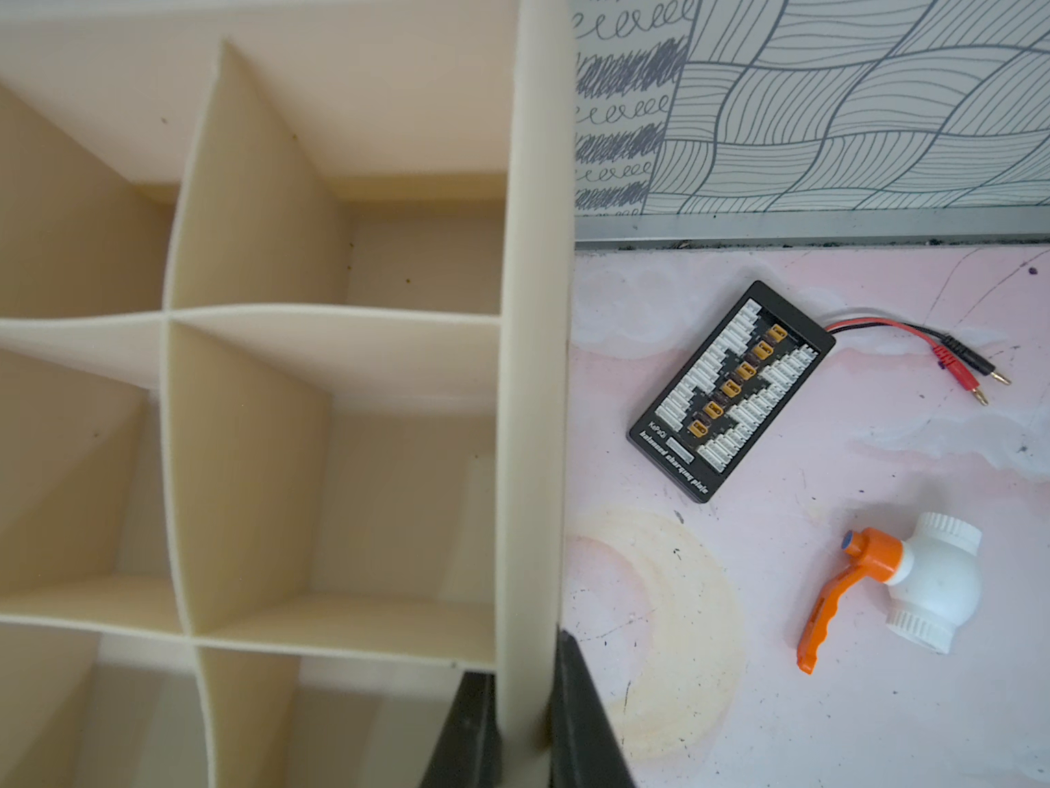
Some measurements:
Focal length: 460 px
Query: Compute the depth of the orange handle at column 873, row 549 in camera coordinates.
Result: roughly 28.8 cm
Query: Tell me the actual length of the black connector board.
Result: roughly 14.2 cm
